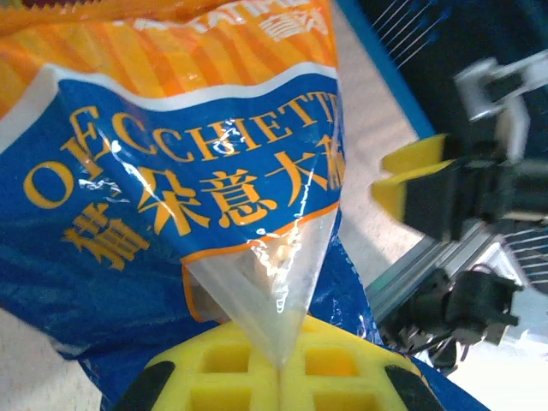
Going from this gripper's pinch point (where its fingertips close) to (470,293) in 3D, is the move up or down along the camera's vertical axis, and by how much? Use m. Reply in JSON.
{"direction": "down", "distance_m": 0.080}

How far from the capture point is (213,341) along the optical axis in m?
0.071

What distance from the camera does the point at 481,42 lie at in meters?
0.592

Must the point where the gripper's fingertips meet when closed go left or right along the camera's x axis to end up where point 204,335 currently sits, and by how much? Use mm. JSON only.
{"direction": "left", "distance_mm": 17}

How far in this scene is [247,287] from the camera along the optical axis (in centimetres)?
7.1

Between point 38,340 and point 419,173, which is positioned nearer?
point 419,173

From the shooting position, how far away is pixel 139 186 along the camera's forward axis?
0.237 feet

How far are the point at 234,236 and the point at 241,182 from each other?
0.015 meters

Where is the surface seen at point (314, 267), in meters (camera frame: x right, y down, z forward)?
(0.010, 0.015, 0.079)

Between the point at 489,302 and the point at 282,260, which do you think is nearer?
the point at 282,260

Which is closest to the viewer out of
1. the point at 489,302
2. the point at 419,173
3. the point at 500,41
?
the point at 419,173

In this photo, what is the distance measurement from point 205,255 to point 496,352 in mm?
714

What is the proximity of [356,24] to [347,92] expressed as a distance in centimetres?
20.5

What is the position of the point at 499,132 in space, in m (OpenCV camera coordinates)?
(0.173, -0.056, 0.253)

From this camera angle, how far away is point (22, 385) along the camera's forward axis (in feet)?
1.006

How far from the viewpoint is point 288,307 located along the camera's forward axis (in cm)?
7.2

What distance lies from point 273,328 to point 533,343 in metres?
0.462

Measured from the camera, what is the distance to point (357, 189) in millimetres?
559

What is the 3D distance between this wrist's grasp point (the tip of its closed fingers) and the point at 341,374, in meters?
0.026

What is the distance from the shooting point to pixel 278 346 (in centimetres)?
7.0

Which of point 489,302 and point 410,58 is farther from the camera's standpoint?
point 410,58

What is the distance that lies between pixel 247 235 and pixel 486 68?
250 millimetres

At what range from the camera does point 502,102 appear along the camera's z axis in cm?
23.9

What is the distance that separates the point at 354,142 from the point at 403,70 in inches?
10.42

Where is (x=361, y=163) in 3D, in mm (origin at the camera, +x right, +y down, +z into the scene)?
(154, -72, 583)

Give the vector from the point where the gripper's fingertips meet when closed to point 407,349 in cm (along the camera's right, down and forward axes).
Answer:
(19.8, 18.2, 40.2)

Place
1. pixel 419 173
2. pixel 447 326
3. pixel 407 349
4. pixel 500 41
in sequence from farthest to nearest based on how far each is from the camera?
pixel 500 41, pixel 407 349, pixel 447 326, pixel 419 173
